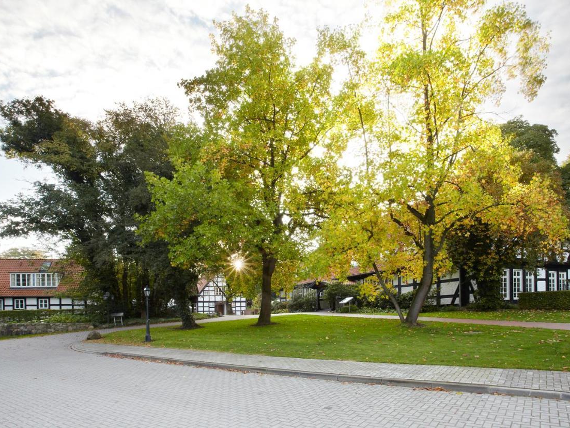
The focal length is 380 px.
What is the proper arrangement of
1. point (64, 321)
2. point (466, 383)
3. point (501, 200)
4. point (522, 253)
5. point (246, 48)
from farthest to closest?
point (64, 321), point (522, 253), point (246, 48), point (501, 200), point (466, 383)

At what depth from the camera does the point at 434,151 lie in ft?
48.2

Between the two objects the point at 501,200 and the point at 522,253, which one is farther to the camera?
the point at 522,253

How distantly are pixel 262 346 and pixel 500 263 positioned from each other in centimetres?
1711

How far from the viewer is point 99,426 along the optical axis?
19.6ft

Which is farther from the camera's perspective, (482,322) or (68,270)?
(68,270)

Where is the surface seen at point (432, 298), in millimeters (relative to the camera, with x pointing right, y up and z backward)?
(10741, -6134, -27818)

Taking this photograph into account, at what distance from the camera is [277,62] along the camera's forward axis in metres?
18.9

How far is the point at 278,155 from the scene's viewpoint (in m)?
19.3

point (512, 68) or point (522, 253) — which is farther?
point (522, 253)

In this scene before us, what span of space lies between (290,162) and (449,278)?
17.1 m

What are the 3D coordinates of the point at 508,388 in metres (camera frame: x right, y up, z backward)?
(3.97, -3.09, -6.76)

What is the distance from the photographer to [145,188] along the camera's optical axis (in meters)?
22.6

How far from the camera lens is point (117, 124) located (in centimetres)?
2535

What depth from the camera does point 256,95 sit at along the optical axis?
60.5 feet

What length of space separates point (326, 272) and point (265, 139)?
7.11 m

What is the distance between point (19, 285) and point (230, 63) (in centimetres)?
3442

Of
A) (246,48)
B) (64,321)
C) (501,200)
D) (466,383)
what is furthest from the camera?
(64,321)

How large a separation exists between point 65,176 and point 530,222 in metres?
28.1

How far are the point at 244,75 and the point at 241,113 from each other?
203cm

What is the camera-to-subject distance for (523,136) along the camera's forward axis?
105ft

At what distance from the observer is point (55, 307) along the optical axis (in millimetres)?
39124

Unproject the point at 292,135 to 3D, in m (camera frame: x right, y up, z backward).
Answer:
(0.37, 3.93, -19.18)
